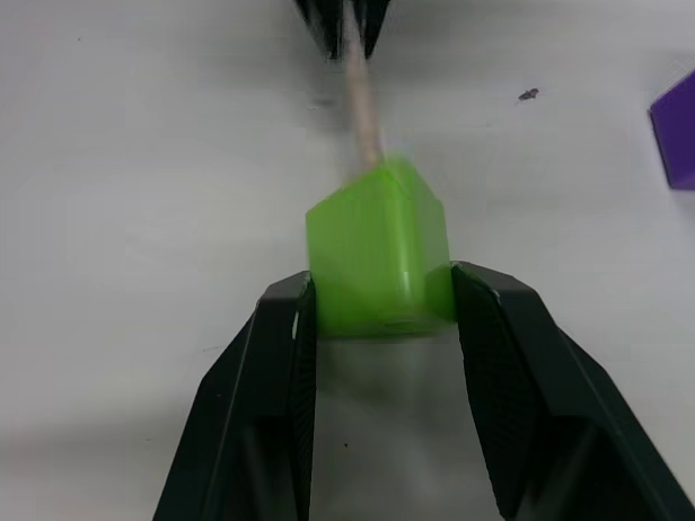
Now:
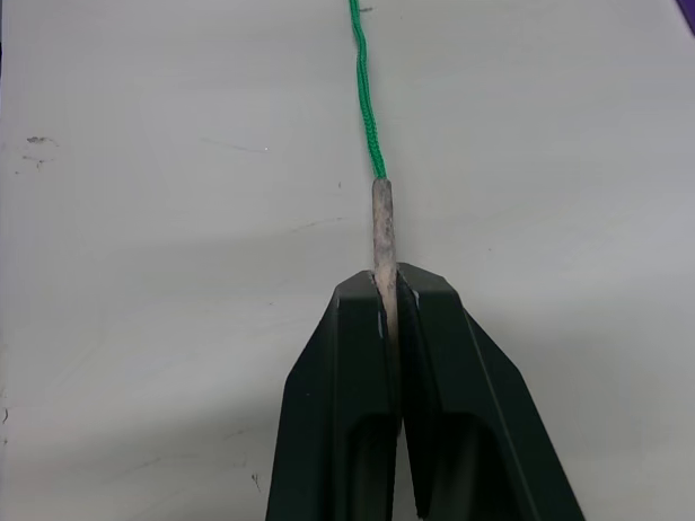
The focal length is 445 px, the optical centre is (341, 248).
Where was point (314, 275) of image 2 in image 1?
hidden
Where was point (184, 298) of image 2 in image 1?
[62, 415]
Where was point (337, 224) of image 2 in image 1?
hidden
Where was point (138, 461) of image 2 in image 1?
out of view
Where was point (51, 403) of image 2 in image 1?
out of view
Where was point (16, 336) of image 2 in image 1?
out of view
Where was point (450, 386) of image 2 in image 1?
on the gripper
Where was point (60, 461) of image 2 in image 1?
out of view
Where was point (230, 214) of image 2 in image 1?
[137, 317]
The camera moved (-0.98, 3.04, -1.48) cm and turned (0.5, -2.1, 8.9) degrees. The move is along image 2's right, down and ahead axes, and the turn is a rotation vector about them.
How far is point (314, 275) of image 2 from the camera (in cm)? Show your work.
In image 1: hidden, so can't triangulate
Depth by eye ~ 10.5 cm
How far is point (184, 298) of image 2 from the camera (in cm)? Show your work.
In image 1: (62, 415)
Lens distortion: small
Without the rotation = (62, 415) rotated by (-0.5, 2.1, -8.9) degrees = (112, 455)
Disparity in y = 455 - 298 = 157 px
Pixels from centre = 455 - 248 = 207 px
Depth = (focal length * move down - pixels from centre * move ahead) / disparity = (445 * 3.04 - 207 * (-1.48)) / 157 = (1352.8 - (-306.36)) / 157 = 1659.16 / 157 = 10.6 cm
